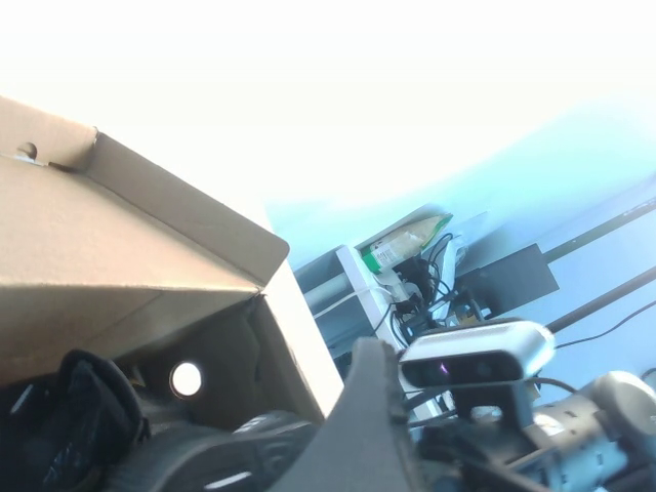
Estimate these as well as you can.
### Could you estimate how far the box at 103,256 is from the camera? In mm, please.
About 346 millimetres

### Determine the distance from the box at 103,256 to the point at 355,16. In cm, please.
About 50 centimetres

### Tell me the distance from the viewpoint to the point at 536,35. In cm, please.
About 95 centimetres

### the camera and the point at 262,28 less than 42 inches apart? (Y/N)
Y

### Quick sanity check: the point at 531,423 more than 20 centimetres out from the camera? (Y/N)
Y

